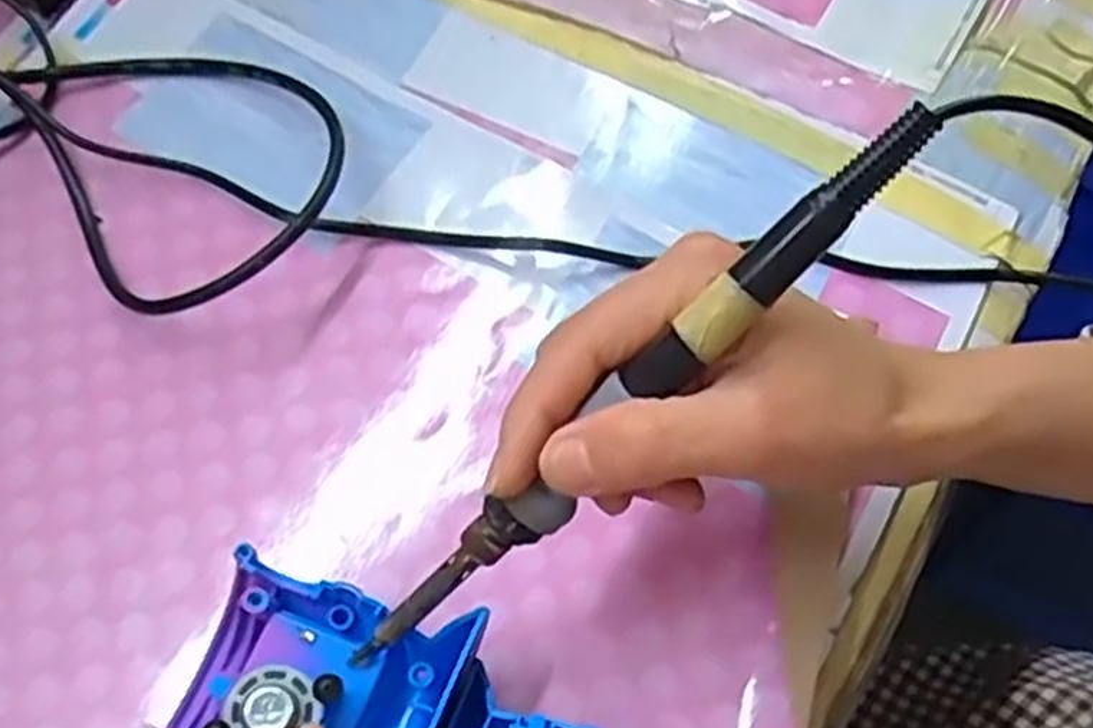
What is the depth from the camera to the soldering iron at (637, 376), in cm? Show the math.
Edge pixels: (360, 664), (922, 102)
Physical span parallel to the image plane ≈ 20.4 cm
Span in pixels = √((922 − 360)² + (664 − 102)²) = 795 px
Focal length ≈ 1020 px
Distance from the camera = focal length × physical span ÷ span in pixels = 1020 × 20.4 ÷ 795 = 26.2 cm
